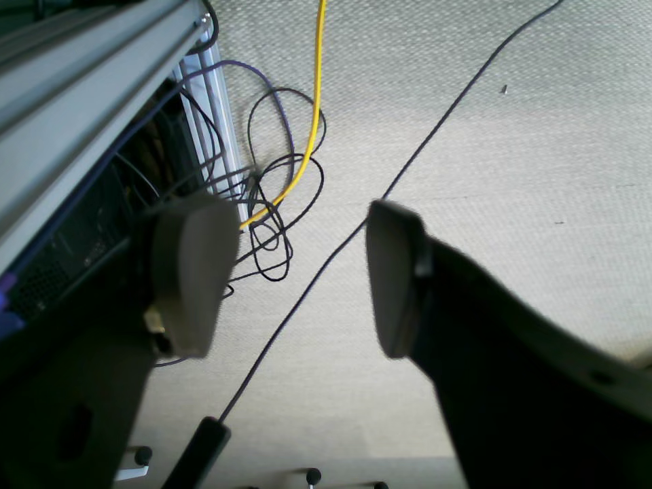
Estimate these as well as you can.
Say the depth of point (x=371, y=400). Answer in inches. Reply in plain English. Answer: The range from the camera to point (x=371, y=400) is 37 in.
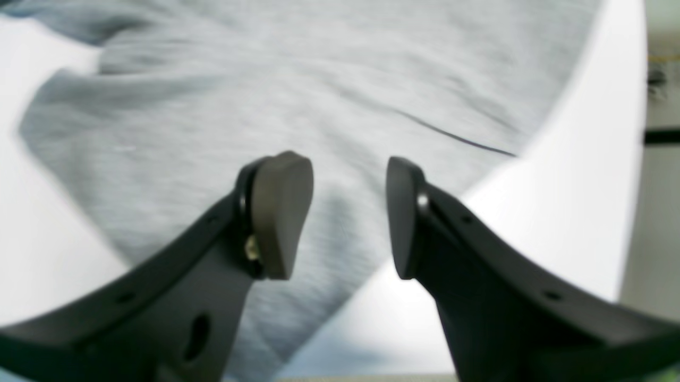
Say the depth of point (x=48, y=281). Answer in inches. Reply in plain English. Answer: The range from the camera to point (x=48, y=281) is 5 in.
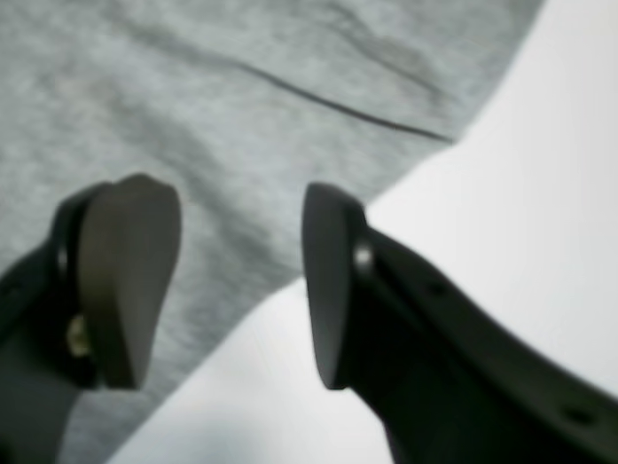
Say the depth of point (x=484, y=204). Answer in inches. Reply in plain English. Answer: The range from the camera to point (x=484, y=204) is 9 in.
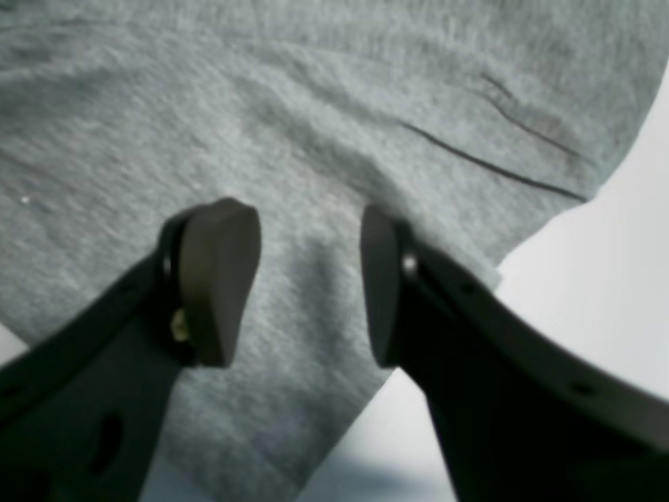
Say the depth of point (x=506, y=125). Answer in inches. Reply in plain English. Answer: The range from the camera to point (x=506, y=125) is 7 in.
